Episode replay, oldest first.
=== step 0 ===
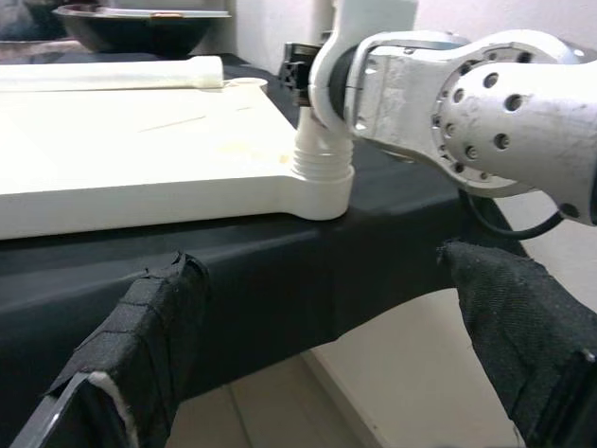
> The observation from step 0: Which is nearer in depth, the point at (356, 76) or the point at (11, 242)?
The point at (356, 76).
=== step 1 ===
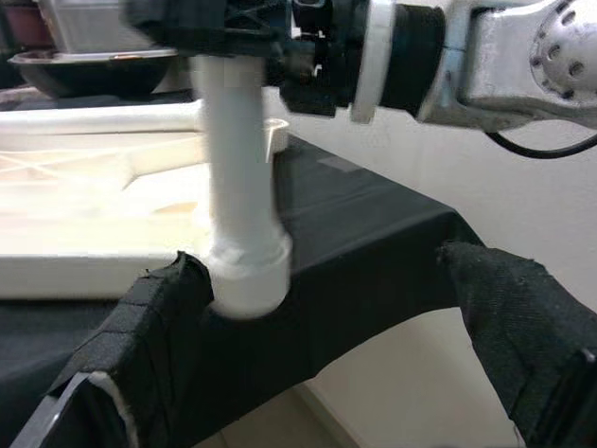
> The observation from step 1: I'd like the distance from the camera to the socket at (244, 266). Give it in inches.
8.2in.
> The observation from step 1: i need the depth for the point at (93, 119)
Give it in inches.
17.5in.
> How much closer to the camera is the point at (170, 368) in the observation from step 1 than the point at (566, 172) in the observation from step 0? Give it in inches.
1.7in.
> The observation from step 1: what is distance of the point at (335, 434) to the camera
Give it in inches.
32.4in.
